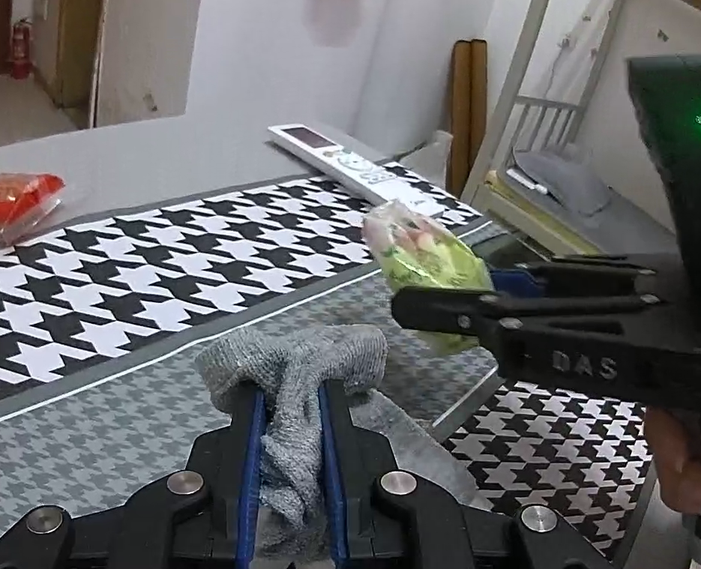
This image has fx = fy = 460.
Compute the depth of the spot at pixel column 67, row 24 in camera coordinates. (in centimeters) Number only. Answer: 188.1
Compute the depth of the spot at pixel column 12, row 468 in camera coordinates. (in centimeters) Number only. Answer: 13.7
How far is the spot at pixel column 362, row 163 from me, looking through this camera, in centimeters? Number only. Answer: 41.4
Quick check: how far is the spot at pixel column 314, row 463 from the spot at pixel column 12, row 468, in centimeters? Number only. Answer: 13.1
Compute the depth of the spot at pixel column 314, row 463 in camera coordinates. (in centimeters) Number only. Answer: 10.8
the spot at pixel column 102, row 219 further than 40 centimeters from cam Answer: no
